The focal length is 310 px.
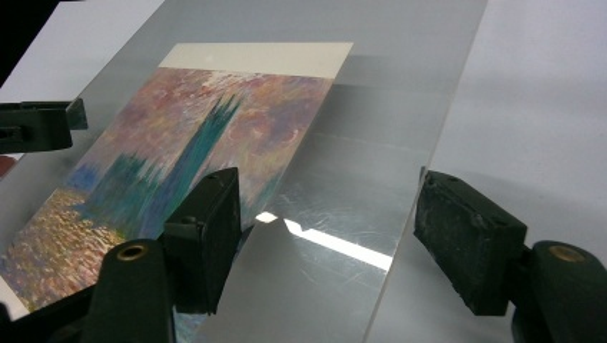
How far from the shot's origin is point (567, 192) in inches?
4.20

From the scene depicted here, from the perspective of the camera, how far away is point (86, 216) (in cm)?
14.5

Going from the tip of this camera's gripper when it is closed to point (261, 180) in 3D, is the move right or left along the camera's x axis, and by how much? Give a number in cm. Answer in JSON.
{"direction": "left", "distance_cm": 2.4}

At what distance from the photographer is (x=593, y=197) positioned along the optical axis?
0.103 meters

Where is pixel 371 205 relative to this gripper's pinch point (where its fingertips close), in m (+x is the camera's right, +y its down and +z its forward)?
(0.020, 0.008, 0.021)

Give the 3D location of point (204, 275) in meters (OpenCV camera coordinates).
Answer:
(-0.021, 0.022, 0.066)

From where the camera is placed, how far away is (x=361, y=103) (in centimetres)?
15.7

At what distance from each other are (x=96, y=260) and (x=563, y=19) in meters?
0.216

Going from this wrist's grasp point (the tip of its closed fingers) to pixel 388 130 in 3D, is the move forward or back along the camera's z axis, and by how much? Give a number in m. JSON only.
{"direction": "forward", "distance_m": 0.032}

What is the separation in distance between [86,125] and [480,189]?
265 millimetres

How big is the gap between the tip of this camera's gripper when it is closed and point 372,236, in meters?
0.031

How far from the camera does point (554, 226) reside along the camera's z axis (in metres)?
0.105

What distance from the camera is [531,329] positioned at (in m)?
0.059

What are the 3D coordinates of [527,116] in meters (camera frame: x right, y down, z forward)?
(0.088, -0.021, 0.121)

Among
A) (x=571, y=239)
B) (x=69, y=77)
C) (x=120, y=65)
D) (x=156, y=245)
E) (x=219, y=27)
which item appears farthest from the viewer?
(x=69, y=77)

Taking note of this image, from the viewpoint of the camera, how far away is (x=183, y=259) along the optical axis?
0.065 m

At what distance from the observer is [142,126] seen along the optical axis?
16.8cm

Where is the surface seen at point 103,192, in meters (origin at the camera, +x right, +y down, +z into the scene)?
(-0.097, 0.010, 0.150)

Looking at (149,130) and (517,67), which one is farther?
(149,130)

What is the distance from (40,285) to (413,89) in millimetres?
186

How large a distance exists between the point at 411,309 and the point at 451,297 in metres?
0.015

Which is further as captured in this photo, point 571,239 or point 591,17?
point 591,17

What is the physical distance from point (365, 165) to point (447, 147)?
0.114 ft

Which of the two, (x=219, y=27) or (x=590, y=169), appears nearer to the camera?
(x=590, y=169)

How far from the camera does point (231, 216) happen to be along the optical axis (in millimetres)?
84

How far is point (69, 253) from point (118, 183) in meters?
0.036

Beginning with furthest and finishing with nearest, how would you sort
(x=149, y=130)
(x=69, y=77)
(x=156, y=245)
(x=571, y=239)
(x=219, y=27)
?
(x=69, y=77) → (x=219, y=27) → (x=149, y=130) → (x=571, y=239) → (x=156, y=245)
